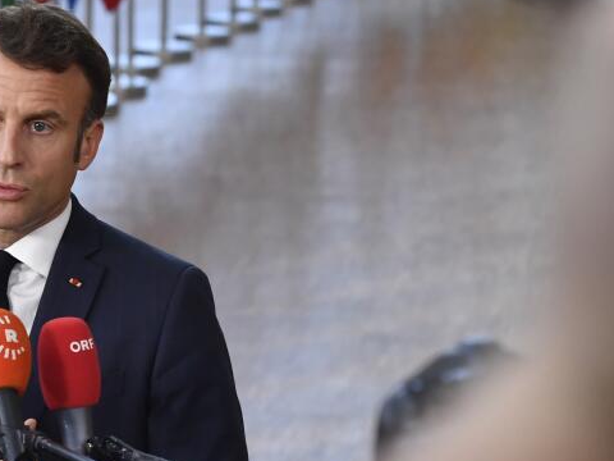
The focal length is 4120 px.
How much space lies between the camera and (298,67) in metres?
23.7

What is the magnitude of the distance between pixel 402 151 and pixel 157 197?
7.18 feet

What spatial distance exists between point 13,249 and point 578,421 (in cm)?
537

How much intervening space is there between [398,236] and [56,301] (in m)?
11.3

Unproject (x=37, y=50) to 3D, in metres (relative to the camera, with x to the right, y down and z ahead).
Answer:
(-0.41, -0.27, 6.21)

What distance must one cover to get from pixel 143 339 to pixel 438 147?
1431 cm

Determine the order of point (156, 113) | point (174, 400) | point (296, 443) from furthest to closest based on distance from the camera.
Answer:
point (156, 113), point (296, 443), point (174, 400)

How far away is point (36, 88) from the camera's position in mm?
6223

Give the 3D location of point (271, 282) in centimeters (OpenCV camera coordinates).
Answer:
(-14, 20, 1596)

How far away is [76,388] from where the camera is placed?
177 inches

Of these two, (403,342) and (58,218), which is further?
(403,342)

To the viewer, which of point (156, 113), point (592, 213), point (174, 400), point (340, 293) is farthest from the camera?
point (156, 113)

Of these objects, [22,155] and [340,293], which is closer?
[22,155]

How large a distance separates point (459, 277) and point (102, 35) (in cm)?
920

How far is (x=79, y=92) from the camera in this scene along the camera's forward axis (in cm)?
631

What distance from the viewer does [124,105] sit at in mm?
21653

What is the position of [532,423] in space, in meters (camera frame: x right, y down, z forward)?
(0.04, 0.03, 0.69)

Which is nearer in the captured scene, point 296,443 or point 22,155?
point 22,155

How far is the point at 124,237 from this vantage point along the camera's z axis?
6112 mm

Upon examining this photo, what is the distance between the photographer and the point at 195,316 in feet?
19.6

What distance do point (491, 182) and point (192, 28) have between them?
6.74 metres

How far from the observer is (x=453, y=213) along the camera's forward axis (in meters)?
17.9

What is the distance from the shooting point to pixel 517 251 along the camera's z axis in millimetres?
16907
